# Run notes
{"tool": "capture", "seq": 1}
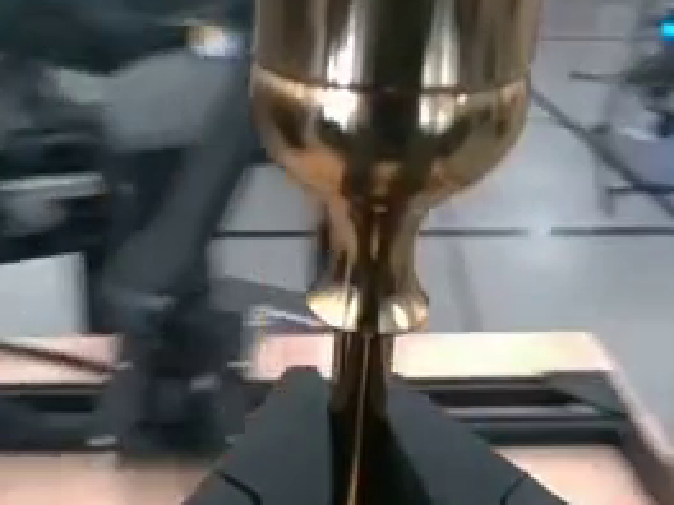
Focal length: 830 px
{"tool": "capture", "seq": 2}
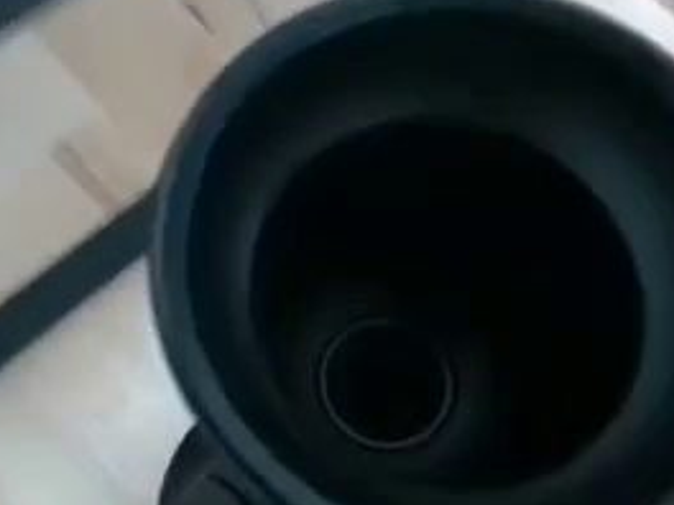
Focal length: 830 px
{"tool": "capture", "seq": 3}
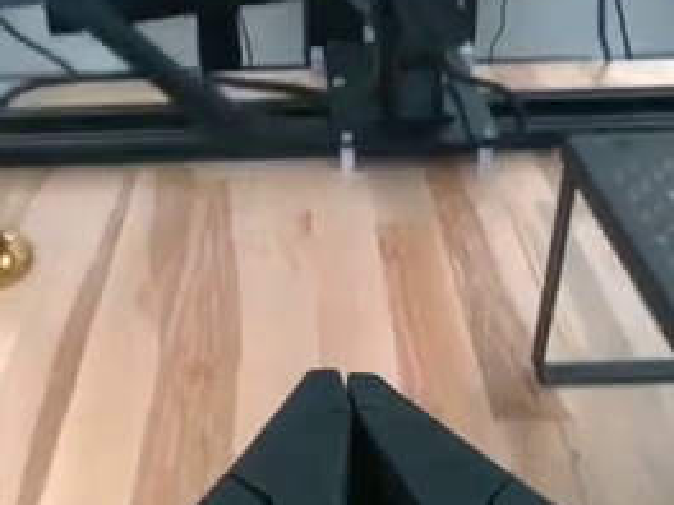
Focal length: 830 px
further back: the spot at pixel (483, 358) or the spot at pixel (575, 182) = spot at pixel (483, 358)
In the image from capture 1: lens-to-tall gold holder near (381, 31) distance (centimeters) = 7.8
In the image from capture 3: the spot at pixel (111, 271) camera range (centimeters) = 53.5
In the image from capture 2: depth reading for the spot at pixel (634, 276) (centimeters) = 8.0
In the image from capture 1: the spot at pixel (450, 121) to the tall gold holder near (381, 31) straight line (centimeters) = 1.1
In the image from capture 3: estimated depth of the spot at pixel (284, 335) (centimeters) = 48.2
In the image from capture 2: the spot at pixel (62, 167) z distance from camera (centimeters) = 24.1
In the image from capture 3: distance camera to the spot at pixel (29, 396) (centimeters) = 43.6
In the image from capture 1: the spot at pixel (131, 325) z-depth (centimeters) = 60.2
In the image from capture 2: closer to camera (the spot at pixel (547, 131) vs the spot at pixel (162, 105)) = spot at pixel (547, 131)
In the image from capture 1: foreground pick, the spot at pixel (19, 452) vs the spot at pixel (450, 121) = spot at pixel (450, 121)
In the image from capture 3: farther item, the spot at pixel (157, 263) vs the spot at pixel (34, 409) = spot at pixel (157, 263)
